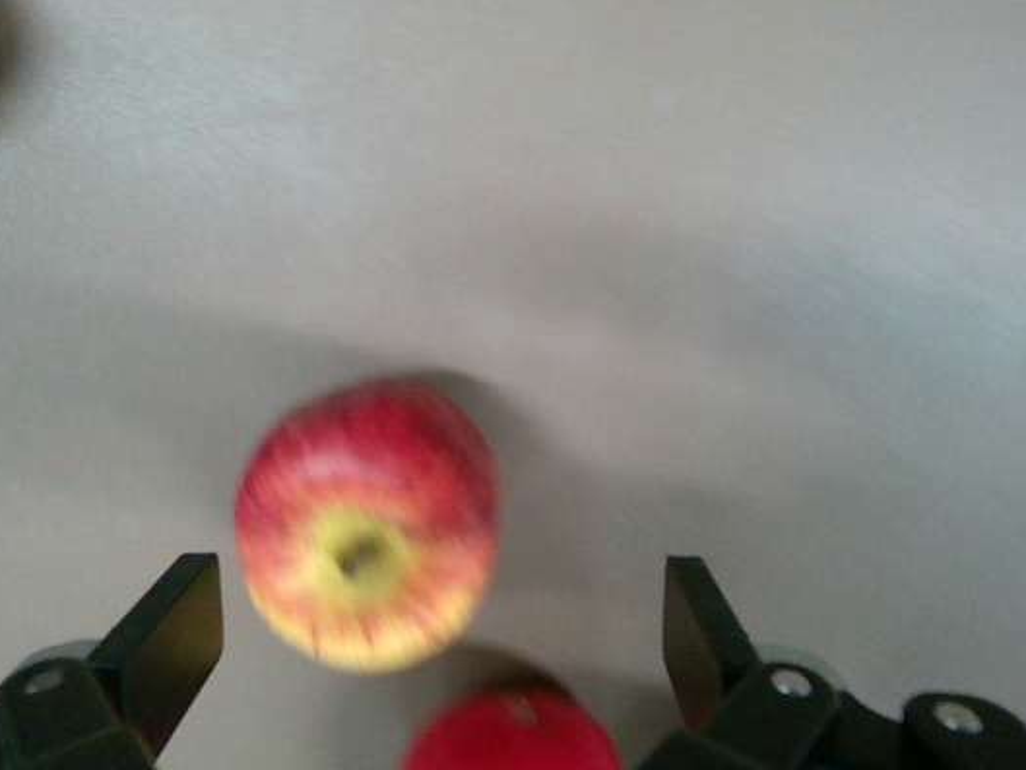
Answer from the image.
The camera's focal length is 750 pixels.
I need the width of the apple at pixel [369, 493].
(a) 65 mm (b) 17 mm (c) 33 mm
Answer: a
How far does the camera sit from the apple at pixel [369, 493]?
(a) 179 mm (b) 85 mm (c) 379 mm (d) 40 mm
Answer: a
